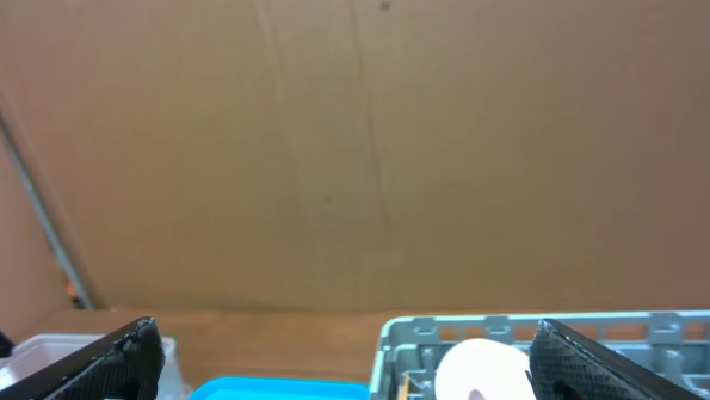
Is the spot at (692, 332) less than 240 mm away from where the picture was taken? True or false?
false
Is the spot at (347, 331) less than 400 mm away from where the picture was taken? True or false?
false
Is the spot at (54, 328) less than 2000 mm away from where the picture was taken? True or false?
true
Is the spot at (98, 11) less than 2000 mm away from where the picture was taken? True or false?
true
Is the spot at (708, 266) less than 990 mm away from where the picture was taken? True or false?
true
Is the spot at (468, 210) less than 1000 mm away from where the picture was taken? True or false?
true
